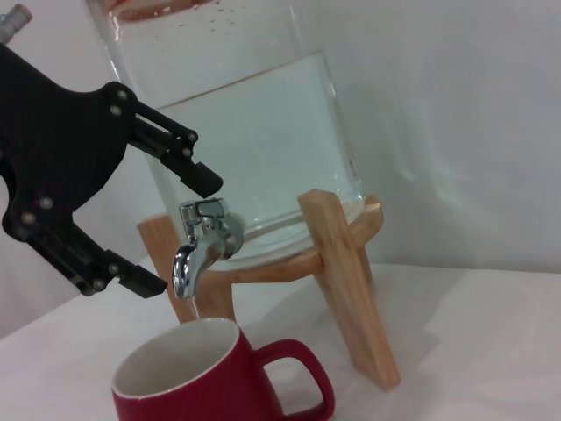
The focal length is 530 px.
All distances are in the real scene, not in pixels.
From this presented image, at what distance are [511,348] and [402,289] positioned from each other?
139 mm

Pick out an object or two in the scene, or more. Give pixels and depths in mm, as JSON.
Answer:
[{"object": "faucet", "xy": [200, 248], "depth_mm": 339}, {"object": "pale wooden stand", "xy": [351, 281], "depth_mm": 340}]

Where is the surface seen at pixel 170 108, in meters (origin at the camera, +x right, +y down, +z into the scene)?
(-0.077, -0.069, 0.353)

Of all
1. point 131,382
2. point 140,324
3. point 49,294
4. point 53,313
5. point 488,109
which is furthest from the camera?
point 49,294

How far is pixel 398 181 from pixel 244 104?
0.209 m

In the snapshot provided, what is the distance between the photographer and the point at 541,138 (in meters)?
0.403

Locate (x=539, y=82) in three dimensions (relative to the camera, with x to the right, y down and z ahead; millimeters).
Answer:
(183, -94, 388)

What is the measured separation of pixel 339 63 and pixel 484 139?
149 mm

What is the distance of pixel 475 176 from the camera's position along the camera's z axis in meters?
0.452

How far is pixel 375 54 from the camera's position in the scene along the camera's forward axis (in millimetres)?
466

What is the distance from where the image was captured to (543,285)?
426 mm

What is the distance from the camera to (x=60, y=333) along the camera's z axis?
2.270 ft

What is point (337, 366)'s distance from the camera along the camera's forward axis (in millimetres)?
413

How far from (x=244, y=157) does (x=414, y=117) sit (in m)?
0.180

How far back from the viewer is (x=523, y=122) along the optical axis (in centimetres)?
40.7

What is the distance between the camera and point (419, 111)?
1.513 ft

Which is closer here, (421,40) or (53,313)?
(421,40)

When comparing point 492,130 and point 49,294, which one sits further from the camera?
point 49,294
